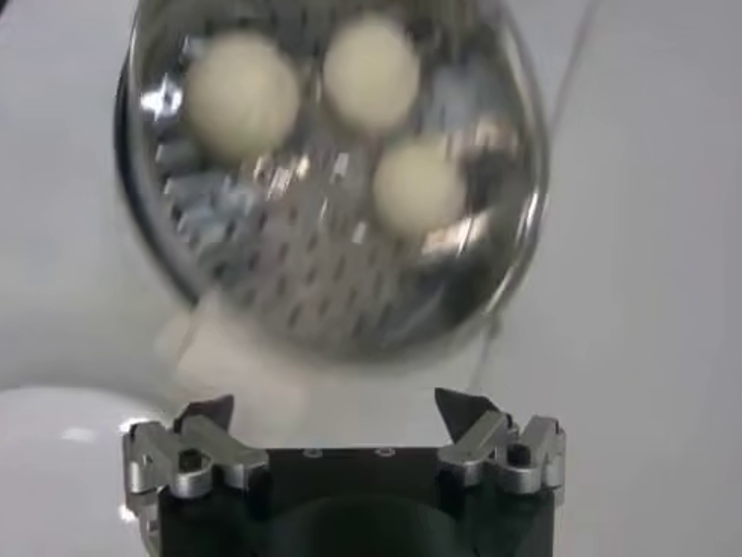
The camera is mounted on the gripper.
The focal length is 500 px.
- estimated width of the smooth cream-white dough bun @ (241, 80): 70 mm
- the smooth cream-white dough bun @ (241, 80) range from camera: 300 mm
